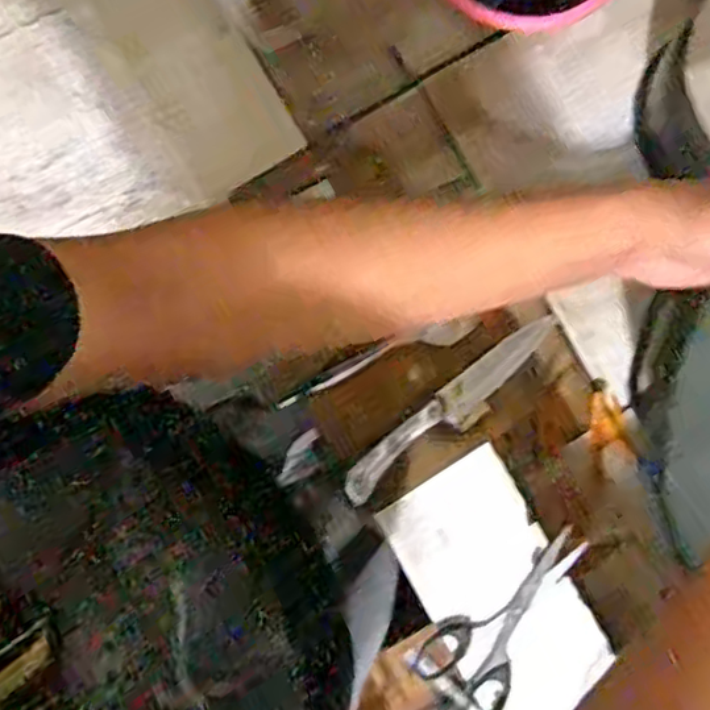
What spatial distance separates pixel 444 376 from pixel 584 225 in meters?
0.272

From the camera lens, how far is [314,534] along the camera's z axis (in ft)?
1.987

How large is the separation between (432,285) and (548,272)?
0.190ft

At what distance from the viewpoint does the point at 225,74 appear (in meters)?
0.957

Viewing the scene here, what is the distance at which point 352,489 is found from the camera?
61.2cm

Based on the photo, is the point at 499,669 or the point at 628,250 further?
the point at 499,669

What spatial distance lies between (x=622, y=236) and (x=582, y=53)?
1.665 feet

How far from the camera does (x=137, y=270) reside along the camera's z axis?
350mm

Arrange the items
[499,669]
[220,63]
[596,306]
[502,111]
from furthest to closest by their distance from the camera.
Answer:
1. [220,63]
2. [502,111]
3. [596,306]
4. [499,669]

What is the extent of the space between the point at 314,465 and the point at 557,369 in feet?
0.928

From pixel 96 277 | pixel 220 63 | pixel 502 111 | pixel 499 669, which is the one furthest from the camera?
pixel 220 63

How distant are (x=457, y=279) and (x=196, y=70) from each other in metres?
0.682

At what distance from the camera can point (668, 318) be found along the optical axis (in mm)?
584

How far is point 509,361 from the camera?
1.993 feet

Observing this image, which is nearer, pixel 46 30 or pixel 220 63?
pixel 46 30

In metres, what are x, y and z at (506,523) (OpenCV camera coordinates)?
(0.120, 0.128, 0.626)

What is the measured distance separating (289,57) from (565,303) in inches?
15.07

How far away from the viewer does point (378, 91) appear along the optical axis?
81.7cm

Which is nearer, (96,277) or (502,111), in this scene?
(96,277)

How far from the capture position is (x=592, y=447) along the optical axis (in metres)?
0.759

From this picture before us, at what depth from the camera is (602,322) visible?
2.446ft

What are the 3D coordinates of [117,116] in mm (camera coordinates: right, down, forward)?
(-285, -291, 962)

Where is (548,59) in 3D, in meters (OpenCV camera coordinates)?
(0.209, -0.316, 0.784)
